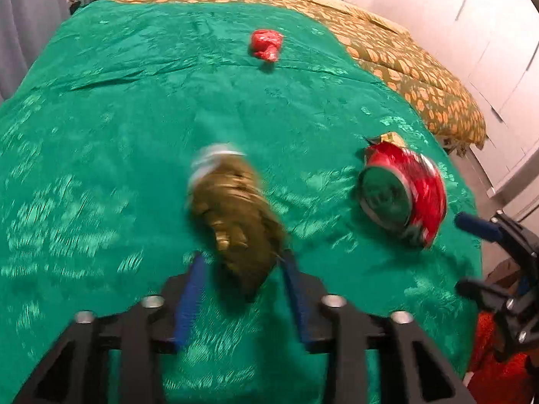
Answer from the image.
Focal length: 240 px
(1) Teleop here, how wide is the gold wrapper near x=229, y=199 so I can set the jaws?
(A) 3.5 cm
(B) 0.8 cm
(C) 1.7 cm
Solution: (A) 3.5 cm
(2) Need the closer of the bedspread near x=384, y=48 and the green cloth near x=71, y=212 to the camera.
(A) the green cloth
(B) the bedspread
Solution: (A) the green cloth
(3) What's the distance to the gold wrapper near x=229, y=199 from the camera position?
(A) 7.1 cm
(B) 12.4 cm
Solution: (B) 12.4 cm
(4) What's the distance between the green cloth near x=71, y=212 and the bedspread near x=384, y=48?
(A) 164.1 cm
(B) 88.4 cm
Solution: (B) 88.4 cm
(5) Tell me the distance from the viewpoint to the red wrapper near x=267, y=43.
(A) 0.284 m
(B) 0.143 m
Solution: (A) 0.284 m
